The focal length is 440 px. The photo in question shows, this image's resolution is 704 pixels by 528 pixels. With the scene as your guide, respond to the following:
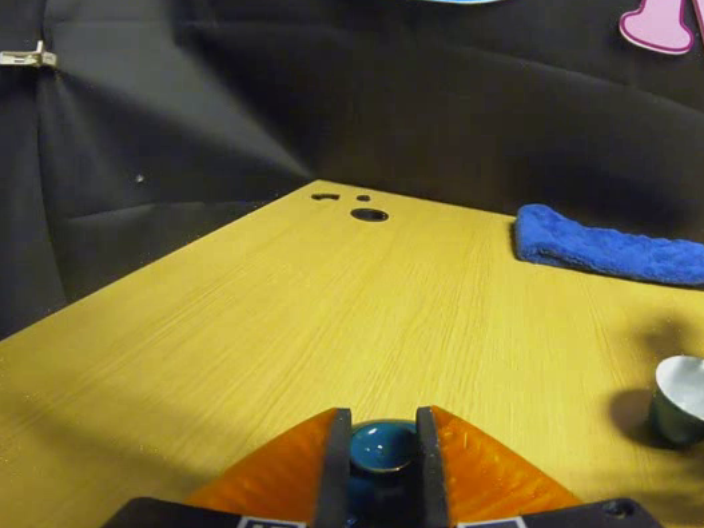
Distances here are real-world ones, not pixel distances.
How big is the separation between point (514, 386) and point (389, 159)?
497 mm

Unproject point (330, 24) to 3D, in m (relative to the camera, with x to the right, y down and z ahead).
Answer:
(-0.038, -0.408, 0.548)

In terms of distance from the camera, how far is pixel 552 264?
498 millimetres

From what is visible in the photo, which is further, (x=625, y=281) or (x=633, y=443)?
(x=625, y=281)

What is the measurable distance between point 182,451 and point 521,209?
61.1cm

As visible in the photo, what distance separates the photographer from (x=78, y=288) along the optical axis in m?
0.592

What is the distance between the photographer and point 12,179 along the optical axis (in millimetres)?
457

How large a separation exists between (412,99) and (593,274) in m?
0.390

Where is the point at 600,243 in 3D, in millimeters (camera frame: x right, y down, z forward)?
(364, -24, 548)

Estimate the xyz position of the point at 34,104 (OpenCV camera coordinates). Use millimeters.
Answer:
(-482, -246, 459)

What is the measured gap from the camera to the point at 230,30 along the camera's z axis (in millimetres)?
583

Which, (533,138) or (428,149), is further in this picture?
(428,149)

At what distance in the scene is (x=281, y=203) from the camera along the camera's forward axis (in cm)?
63.8

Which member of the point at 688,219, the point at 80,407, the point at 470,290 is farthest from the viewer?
the point at 688,219

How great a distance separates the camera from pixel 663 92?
44.1 centimetres

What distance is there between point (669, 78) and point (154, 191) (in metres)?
0.859

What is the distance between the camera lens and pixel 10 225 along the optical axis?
0.469 m

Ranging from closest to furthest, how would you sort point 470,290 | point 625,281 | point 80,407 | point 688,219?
point 80,407, point 470,290, point 625,281, point 688,219

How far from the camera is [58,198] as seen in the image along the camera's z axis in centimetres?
54.1

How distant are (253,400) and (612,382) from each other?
0.849ft

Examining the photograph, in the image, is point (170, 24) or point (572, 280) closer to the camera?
point (572, 280)

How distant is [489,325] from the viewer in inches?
13.86

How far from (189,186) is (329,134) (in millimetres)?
272
